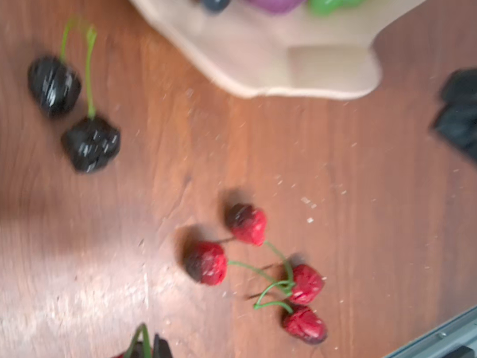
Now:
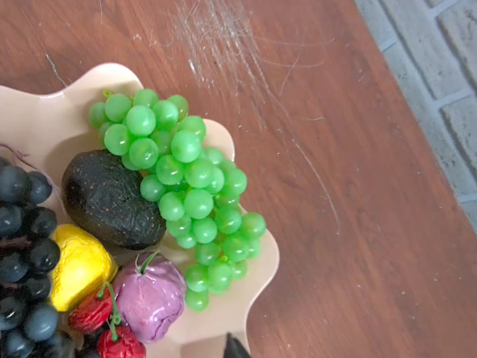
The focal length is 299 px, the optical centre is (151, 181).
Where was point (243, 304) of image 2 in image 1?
[371, 28]
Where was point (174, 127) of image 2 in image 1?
out of view
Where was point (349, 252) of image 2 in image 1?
[422, 114]
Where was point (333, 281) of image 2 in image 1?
[399, 128]
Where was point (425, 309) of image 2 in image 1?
[452, 207]
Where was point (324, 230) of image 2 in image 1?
[412, 79]
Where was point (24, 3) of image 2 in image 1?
out of view
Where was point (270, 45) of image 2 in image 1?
out of view
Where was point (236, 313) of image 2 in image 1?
[361, 32]
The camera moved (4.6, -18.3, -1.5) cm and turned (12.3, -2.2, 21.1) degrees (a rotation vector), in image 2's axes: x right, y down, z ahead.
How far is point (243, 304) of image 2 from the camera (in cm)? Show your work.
In image 1: (371, 28)
Lens distortion: small, but non-square pixels can throw off triangulation
Depth ≈ 22.3 cm
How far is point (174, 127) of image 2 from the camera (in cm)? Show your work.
In image 1: out of view, so can't triangulate
Depth ≈ 20.1 cm
